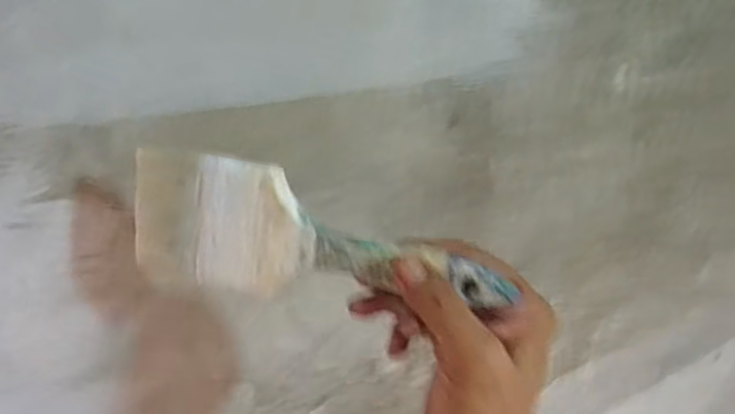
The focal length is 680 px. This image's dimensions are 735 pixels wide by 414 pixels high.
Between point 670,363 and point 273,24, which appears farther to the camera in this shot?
point 670,363

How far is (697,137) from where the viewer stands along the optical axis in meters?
0.799

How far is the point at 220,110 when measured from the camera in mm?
431

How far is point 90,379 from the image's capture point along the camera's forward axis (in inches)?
18.08

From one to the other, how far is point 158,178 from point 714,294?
935 millimetres

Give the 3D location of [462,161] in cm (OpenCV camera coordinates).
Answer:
(8.3, -4.0, 59.1)

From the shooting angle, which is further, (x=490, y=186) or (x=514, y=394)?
(x=490, y=186)

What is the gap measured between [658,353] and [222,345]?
2.482 feet

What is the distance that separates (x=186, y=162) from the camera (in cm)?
35.0

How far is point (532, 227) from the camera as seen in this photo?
0.691 metres

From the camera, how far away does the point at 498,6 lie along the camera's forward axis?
53.6 centimetres

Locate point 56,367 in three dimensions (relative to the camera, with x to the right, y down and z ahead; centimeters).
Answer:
(-20.2, 10.4, 44.0)

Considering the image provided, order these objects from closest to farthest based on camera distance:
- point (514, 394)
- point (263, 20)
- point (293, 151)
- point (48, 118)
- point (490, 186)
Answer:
point (514, 394)
point (48, 118)
point (263, 20)
point (293, 151)
point (490, 186)

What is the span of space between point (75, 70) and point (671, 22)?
561 mm

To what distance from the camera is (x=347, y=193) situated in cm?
52.4

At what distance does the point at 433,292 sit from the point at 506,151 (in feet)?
1.059

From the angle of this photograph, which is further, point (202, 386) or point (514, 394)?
point (202, 386)

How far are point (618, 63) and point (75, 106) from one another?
0.502m

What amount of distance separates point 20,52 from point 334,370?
1.223ft

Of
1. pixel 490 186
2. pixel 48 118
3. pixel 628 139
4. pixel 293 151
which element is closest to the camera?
pixel 48 118

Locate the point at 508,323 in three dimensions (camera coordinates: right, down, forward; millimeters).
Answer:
(69, 58, 334)

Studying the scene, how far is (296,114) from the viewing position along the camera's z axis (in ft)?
1.527

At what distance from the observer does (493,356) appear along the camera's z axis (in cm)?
31.4
